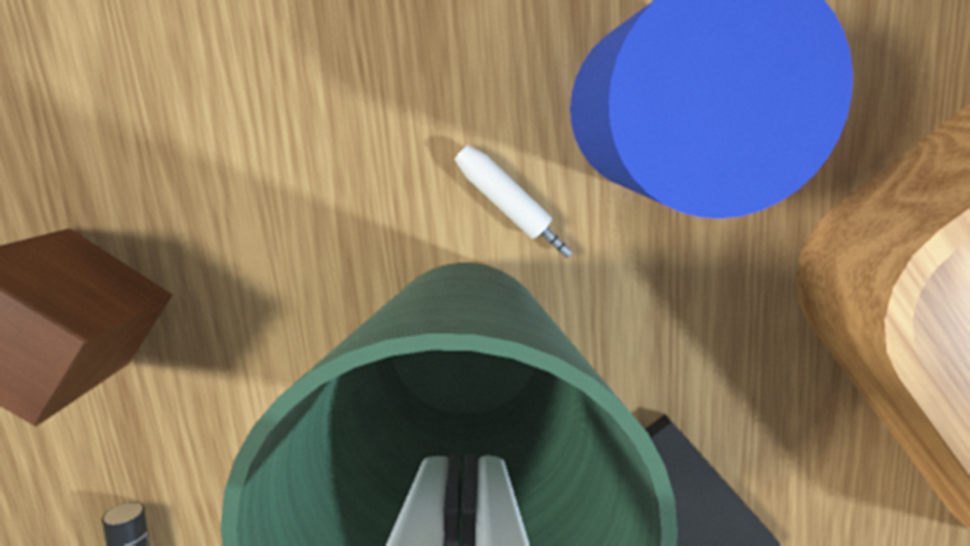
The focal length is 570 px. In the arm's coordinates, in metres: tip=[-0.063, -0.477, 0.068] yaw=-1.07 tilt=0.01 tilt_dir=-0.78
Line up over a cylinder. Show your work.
Cylinder: pixel (714, 102)
Going straight down, the gripper lands at: (471, 322)
Gap right in the image ≈ 0.059 m
Gap up in the image ≈ 0.075 m
Image right, in the arm's axes = (cos(yaw), sin(yaw)) = (cos(-1.07), sin(-1.07)) = (0.480, -0.877)
Image up, in the arm's axes = (-sin(yaw), cos(yaw)) = (0.877, 0.480)
Move = gap right × image right + gap up × image up = 0.059 × (0.480, -0.877) + 0.075 × (0.877, 0.480) = (0.094, -0.016) m
Target = tip + move = (-0.063, -0.477) + (0.094, -0.016) = (0.031, -0.493) m
Length of the move = √(0.094² + (-0.016)²) = 0.095 m
Lined up before the move (within 0.02 m)? 0.095 ≥ 0.02, so no
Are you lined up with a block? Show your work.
Block: pixel (67, 320)
Going straight down, the gripper lands at: (471, 322)
Gap right in the image ≈ -0.115 m
Gap up in the image ≈ 0.015 m
Image right, in the arm's axes = (cos(yaw), sin(yaw)) = (cos(-1.07), sin(-1.07)) = (0.480, -0.877)
Image up, in the arm's axes = (-sin(yaw), cos(yaw)) = (0.877, 0.480)
Move = gap right × image right + gap up × image up = -0.115 × (0.480, -0.877) + 0.015 × (0.877, 0.480) = (-0.042, 0.108) m
Target = tip + move = (-0.063, -0.477) + (-0.042, 0.108) = (-0.105, -0.369) m
Length of the move = √((-0.042)² + 0.108²) = 0.116 m
Lined up (within 0.02 m)? 0.116 ≥ 0.02, so no
